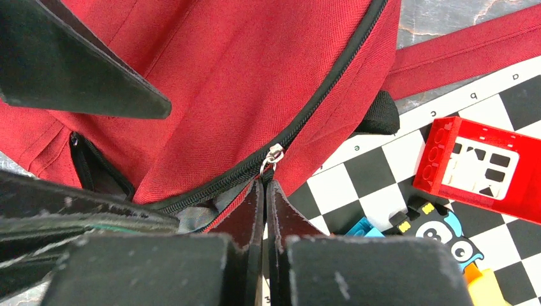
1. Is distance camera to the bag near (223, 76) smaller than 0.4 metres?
yes
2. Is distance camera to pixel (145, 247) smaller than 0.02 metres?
no
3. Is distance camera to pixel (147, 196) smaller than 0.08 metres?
no
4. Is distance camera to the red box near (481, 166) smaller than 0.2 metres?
no
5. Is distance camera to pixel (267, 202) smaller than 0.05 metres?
no
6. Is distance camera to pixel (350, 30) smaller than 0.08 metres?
no
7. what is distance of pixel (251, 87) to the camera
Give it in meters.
0.179
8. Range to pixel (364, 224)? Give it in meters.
0.249
